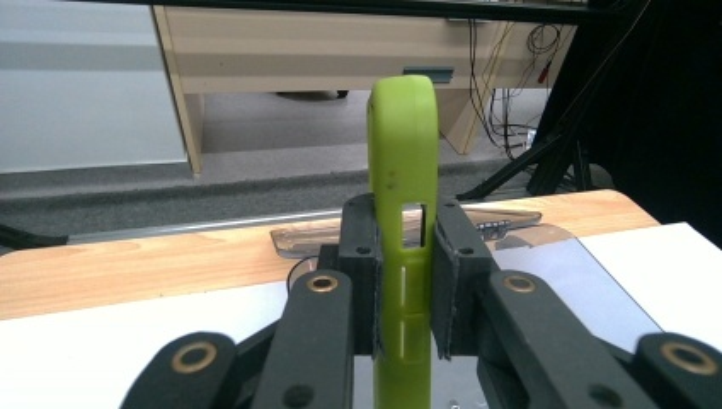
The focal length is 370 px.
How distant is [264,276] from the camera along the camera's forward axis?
1.224ft

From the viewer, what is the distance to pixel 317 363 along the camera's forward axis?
0.052m

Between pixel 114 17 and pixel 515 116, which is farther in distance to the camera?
pixel 515 116

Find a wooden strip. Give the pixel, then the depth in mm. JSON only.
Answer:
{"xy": [128, 263], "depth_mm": 370}

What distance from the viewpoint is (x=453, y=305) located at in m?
0.079

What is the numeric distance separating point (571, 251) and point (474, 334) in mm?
259

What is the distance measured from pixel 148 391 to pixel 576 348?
61mm

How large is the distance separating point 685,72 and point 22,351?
1.658m

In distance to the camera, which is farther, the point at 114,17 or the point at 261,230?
the point at 114,17

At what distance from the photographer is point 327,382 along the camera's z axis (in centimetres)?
4.8

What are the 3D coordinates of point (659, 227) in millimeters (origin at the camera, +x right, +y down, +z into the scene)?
(388, 31, 472)

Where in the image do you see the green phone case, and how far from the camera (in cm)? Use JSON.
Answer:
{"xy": [404, 171], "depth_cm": 8.8}

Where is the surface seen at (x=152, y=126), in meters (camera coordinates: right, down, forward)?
(-0.714, -0.263, 1.258)

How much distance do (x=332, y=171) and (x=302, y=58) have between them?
1.588ft

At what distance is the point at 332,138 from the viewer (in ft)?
5.769

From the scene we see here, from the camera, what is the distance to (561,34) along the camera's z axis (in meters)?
1.404

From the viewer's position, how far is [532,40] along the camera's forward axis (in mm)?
1403

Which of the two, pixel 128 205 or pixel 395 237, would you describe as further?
pixel 128 205

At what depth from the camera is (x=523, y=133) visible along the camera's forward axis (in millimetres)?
1960
